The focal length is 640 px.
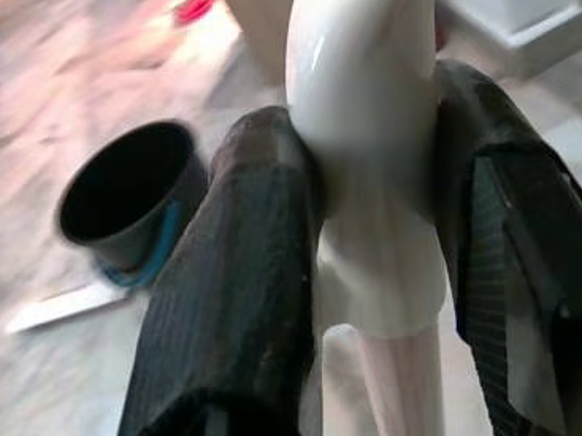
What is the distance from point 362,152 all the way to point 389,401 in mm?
72

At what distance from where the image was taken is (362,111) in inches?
3.09

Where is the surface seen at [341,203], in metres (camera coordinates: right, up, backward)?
(0.007, 0.002, -0.093)

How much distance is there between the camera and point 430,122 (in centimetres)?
8.5

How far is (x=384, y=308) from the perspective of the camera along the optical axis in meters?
0.114

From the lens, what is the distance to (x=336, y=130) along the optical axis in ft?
0.267

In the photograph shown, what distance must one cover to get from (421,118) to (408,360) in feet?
0.194

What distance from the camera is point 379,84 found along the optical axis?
0.248 ft

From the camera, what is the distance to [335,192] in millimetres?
91

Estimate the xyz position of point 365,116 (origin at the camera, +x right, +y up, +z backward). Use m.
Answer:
(0.009, 0.013, -0.079)

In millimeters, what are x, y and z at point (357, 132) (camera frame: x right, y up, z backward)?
(9, 11, -81)

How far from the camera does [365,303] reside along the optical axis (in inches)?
4.51

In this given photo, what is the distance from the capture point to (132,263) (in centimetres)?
110.8

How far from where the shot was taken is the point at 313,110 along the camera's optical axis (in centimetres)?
8.1
